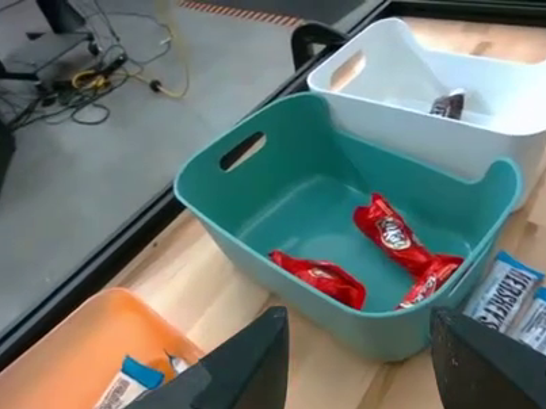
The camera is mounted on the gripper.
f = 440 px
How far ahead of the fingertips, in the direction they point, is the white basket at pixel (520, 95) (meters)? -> 0.308 meters.
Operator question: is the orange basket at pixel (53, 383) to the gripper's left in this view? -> Yep.
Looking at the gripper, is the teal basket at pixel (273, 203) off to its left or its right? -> Left.
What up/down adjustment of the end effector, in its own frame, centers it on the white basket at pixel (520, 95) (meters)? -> 0.051 meters up.
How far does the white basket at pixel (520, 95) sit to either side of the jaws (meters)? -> 0.163 meters to the right.
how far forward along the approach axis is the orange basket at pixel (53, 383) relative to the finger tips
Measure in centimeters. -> 11.5 centimeters.
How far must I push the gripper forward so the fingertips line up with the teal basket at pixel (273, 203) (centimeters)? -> 26.9 centimeters.
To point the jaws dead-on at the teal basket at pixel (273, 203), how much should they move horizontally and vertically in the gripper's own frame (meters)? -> 0.052 meters to the left, then 0.037 meters down.
